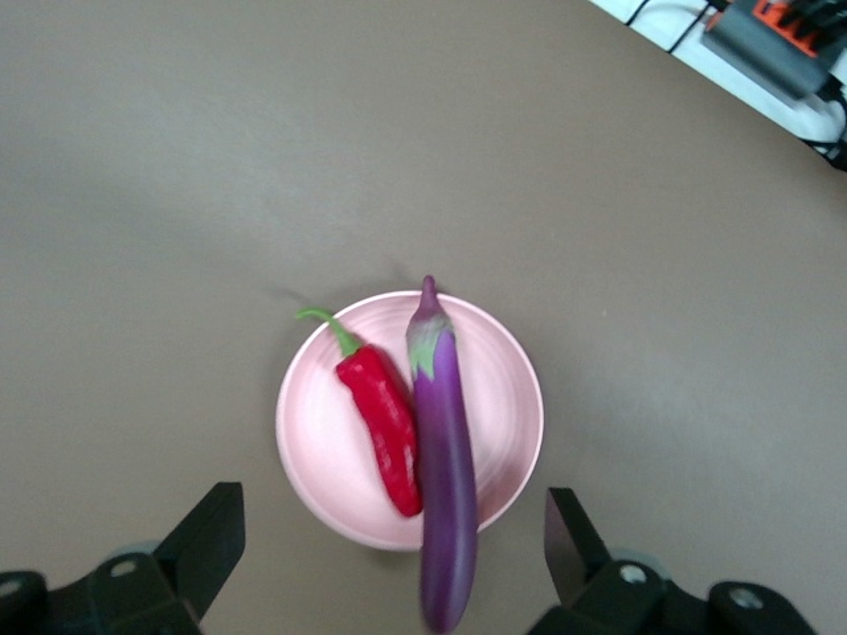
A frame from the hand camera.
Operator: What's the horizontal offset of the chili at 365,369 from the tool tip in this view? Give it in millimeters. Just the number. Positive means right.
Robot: -34
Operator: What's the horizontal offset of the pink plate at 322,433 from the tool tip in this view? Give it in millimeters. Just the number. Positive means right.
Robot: -72
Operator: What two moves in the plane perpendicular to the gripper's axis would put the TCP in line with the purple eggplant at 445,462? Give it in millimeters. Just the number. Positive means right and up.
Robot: (22, -48)
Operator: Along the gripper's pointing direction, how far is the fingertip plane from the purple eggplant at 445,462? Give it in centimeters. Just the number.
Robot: 18.1
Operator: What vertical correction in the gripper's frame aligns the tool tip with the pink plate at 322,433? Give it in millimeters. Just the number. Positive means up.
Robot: -44
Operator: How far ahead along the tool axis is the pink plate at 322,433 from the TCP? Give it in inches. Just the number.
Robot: 9.1
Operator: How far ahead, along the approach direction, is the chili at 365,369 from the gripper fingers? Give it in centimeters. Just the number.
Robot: 20.1
